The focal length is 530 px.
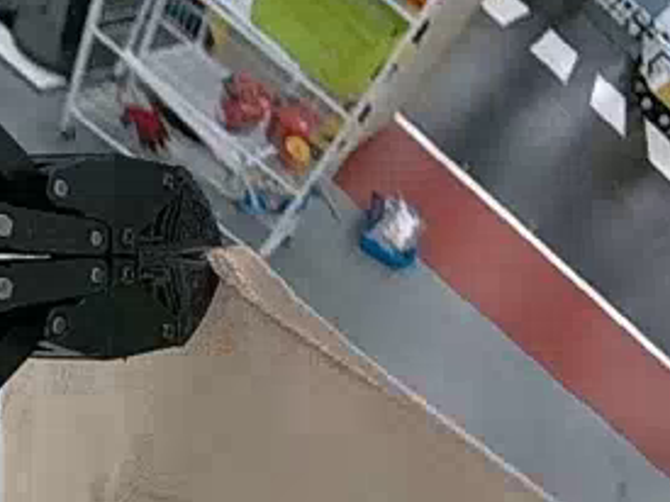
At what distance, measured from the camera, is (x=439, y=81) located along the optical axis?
3618 mm

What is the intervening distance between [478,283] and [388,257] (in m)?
0.53

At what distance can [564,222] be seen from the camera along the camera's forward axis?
3.23 metres

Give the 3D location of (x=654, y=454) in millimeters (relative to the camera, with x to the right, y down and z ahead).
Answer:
(1425, 912, 2185)

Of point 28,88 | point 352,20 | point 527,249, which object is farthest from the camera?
point 527,249

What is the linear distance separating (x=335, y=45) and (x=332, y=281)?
86.2 centimetres

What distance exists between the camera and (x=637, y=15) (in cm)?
1100.9

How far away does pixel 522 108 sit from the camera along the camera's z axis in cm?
426.4

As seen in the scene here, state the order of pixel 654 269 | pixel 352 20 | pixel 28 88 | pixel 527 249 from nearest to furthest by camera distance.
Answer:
pixel 352 20
pixel 28 88
pixel 527 249
pixel 654 269

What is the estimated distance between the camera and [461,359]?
1.94 meters

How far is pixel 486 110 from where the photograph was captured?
375.2cm

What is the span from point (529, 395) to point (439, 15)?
1477 millimetres

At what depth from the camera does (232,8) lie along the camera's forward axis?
4.616 feet

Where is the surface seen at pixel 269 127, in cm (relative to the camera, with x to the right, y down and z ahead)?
(-17.5, -33.9, 148.7)

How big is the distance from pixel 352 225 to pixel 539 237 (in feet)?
4.50

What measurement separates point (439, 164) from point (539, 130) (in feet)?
5.86

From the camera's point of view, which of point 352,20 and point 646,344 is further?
point 646,344

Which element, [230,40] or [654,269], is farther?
[654,269]

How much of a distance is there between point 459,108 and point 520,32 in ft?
10.73

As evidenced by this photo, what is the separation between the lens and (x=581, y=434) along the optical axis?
79.28 inches

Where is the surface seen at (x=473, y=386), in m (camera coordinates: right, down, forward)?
(0.509, 0.494, 1.876)

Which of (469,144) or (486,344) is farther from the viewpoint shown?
(469,144)

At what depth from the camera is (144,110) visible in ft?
5.39
